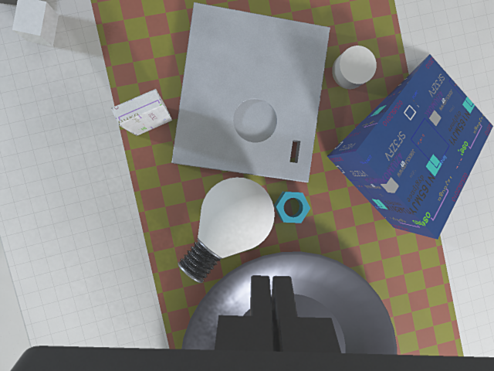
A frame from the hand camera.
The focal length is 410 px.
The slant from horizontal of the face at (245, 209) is 14 deg.
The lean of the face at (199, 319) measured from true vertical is 66 deg.
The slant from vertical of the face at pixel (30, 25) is 90 deg.
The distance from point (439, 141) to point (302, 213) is 0.13 m.
